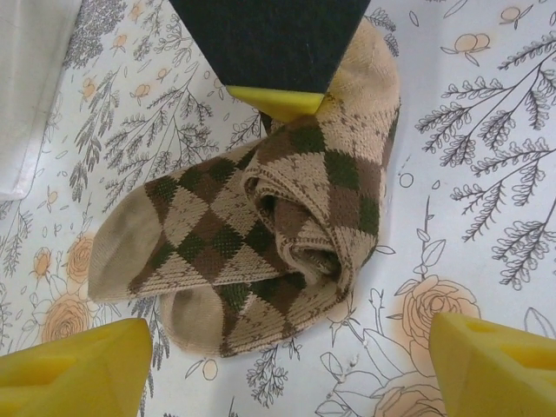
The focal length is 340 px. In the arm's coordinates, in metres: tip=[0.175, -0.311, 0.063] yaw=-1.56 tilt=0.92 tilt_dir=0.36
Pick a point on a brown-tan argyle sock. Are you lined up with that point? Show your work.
Brown-tan argyle sock: pixel (252, 239)
Spot straight below the gripper: (336, 337)
Gap right in the image ≈ -0.030 m
Gap up in the image ≈ 0.040 m
Image right, in the arm's axes = (cos(yaw), sin(yaw)) = (cos(-1.56), sin(-1.56)) = (0.011, -1.000)
Image up, in the arm's axes = (-sin(yaw), cos(yaw)) = (1.000, 0.011)
Move = gap right × image right + gap up × image up = -0.030 × (0.011, -1.000) + 0.040 × (1.000, 0.011) = (0.040, 0.030) m
Target = tip + move = (0.175, -0.311) + (0.040, 0.030) = (0.215, -0.281) m
Length of the move = √(0.040² + 0.030²) = 0.050 m
Lined up (within 0.02 m)? 0.050 ≥ 0.02, so no
